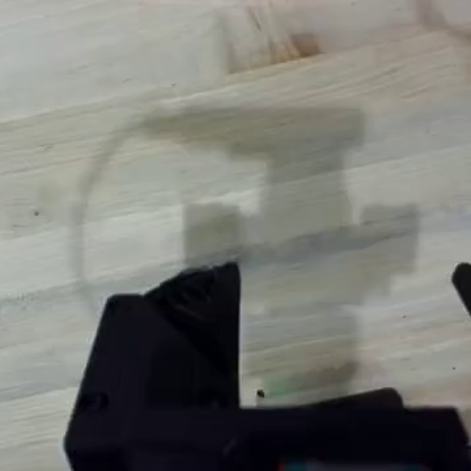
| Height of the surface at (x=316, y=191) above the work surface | 0mm |
